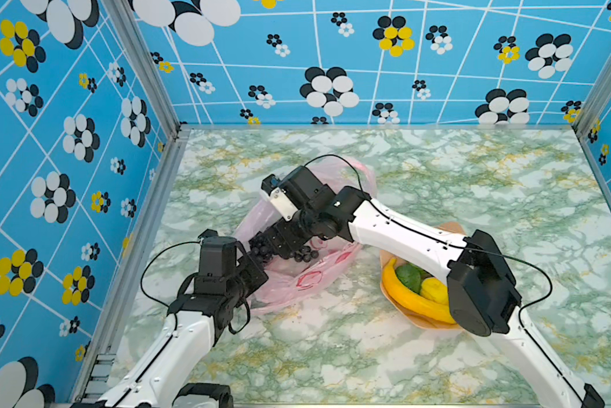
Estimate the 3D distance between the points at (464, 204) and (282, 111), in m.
0.570
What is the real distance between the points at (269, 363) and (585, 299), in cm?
66.7
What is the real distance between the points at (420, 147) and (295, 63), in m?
0.406
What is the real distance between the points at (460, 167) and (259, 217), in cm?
55.8
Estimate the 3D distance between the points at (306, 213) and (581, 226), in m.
0.681
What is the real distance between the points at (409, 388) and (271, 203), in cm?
43.6
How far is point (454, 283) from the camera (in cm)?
55.9
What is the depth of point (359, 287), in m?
0.927
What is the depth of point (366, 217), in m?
0.663
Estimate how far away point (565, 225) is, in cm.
102.0
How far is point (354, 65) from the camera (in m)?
1.117
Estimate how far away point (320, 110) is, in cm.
122.4
